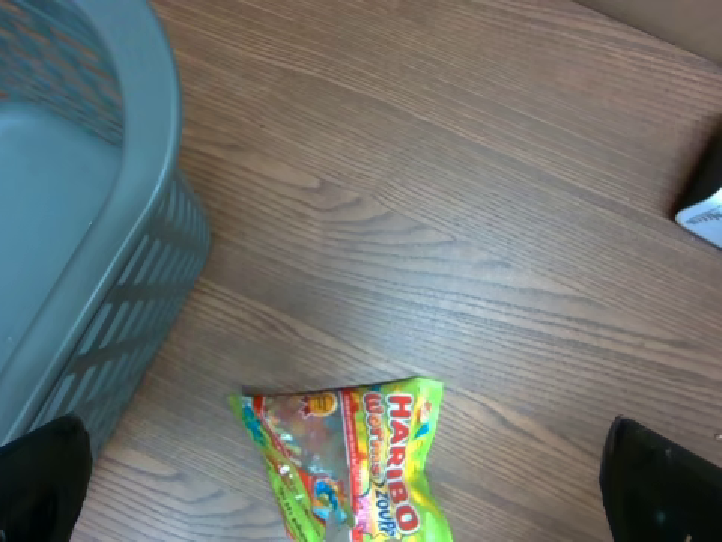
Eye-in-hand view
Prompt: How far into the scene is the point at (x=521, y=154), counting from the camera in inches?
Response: 18 inches

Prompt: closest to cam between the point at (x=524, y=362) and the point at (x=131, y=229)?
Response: the point at (x=131, y=229)

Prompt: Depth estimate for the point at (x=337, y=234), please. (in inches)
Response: 17 inches

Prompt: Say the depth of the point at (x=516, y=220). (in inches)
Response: 18 inches

